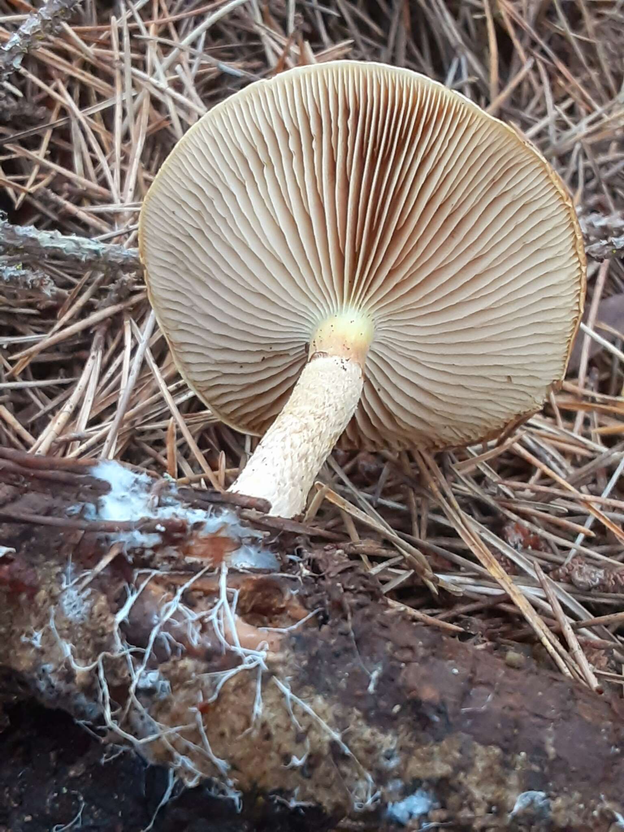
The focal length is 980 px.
**the depth at the mushroom stem?**
14.0cm

**Which is further off, the spot at pixel (458, 587) or the spot at pixel (272, 670)?**
The spot at pixel (458, 587)

**Estimate how far from the lens the mushroom is.**
14.9cm

